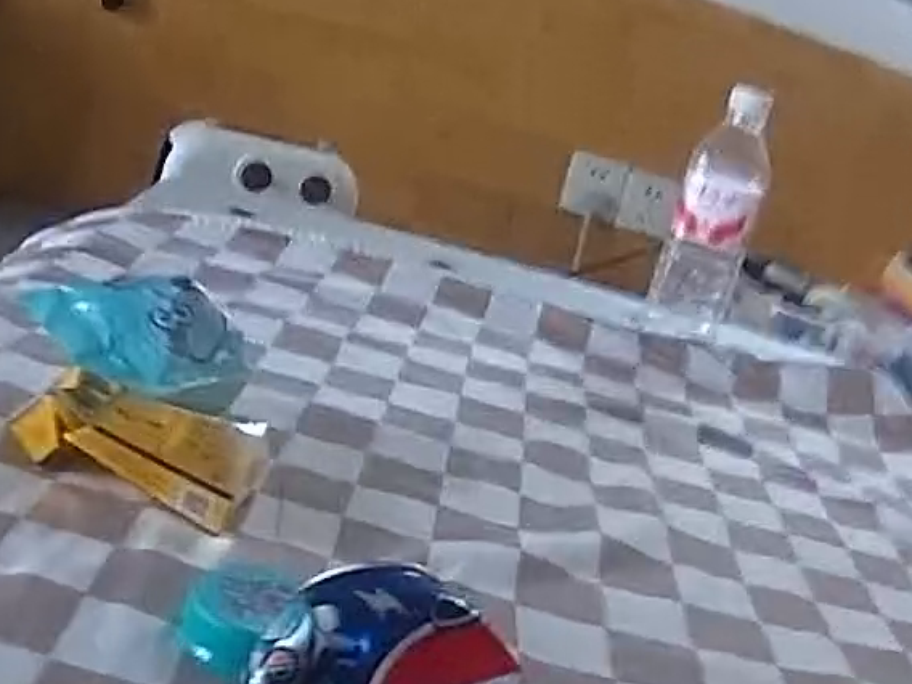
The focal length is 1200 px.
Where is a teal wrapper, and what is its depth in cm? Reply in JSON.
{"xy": [137, 321], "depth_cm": 48.5}
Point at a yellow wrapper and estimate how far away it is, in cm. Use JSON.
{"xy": [145, 442], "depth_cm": 44.3}
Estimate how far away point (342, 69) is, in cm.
160.9
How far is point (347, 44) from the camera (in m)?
1.60
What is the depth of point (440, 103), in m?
1.63
